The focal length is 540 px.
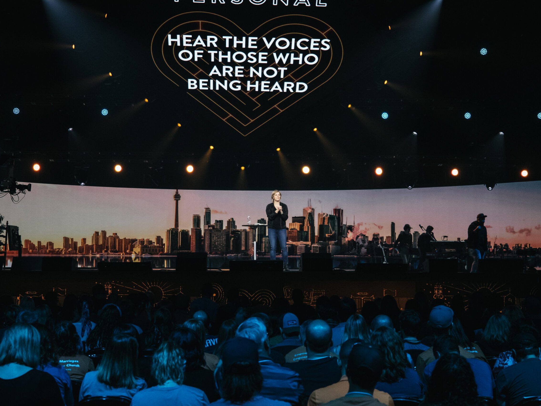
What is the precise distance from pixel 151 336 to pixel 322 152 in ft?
38.2

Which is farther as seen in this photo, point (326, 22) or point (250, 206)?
point (250, 206)

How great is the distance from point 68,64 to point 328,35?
18.3 ft

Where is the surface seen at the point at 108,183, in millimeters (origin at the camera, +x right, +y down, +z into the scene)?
(-4950, -610, 16647)

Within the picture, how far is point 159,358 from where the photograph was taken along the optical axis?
109 inches

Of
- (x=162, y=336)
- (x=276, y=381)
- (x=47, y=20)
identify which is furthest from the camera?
(x=47, y=20)

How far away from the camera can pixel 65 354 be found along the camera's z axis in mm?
3667

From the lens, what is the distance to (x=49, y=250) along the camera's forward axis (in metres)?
16.1

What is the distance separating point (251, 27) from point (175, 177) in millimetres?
6588

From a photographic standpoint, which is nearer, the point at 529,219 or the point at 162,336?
the point at 162,336

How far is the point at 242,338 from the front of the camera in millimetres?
2546

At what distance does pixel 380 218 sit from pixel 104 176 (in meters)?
8.53

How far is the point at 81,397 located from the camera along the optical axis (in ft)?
9.78

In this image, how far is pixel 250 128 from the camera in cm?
1143

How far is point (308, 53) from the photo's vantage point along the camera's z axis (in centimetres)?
1117

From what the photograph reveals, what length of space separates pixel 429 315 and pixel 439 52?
28.0ft

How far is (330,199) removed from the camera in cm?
1677

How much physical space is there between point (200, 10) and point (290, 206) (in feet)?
24.7

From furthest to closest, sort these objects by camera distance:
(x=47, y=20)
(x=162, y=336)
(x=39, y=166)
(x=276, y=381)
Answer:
(x=39, y=166)
(x=47, y=20)
(x=162, y=336)
(x=276, y=381)

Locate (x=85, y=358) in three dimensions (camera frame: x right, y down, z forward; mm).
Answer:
(-1254, 1054, 3693)

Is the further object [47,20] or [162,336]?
[47,20]

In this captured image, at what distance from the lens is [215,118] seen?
11.4 metres

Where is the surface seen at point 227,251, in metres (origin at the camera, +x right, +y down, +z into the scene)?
(-1.29, 1.45, 16.49)
